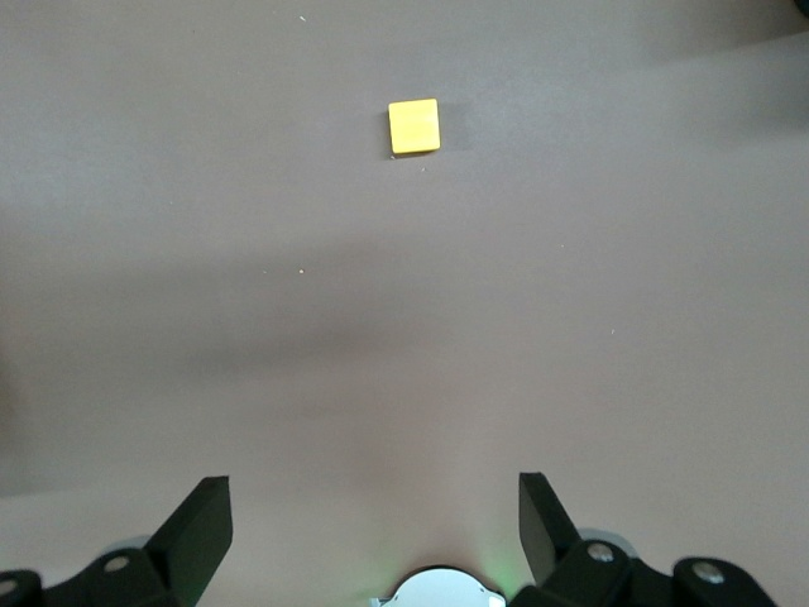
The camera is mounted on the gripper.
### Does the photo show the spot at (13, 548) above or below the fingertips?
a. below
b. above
a

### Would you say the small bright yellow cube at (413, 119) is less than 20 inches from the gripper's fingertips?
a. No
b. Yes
b

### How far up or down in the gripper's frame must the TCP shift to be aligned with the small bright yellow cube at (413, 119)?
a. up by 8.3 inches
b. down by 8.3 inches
a

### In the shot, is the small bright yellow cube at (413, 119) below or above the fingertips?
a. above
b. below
a

